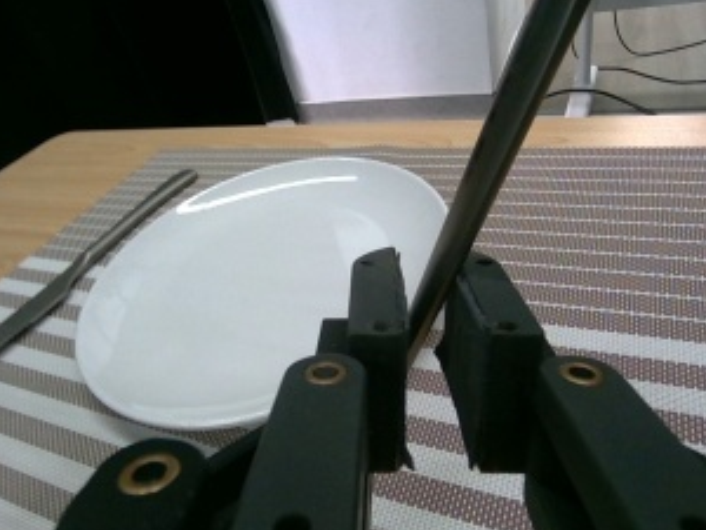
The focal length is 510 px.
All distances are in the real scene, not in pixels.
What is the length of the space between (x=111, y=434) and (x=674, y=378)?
23.2cm

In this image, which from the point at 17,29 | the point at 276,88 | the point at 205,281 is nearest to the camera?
the point at 205,281

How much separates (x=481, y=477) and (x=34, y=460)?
0.193m

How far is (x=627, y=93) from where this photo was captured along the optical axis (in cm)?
159.0

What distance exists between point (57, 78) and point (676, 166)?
57.16 inches

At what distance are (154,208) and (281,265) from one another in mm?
145

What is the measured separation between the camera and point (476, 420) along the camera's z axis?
79 mm

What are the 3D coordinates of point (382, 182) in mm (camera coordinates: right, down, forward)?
(18, -50, 309)

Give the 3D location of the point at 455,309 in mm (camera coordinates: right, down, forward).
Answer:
(19, 8, 91)

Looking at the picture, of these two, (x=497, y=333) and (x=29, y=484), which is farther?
(x=29, y=484)

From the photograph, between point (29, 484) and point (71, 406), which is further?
point (71, 406)

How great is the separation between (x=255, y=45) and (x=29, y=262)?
1657 mm

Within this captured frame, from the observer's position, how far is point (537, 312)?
0.222 metres

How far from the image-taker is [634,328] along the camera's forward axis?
20.3 centimetres

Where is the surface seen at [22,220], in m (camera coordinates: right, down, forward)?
(-0.269, -0.037, 0.428)

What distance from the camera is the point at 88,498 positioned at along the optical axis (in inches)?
2.14

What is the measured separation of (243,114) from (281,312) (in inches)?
49.90

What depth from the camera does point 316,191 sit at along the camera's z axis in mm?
328

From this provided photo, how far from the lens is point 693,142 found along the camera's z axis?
288 millimetres

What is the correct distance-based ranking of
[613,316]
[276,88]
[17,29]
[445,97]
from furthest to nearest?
[276,88], [445,97], [17,29], [613,316]

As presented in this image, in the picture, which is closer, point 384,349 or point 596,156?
point 384,349

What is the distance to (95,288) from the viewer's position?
0.945 ft

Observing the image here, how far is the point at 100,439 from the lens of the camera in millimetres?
230
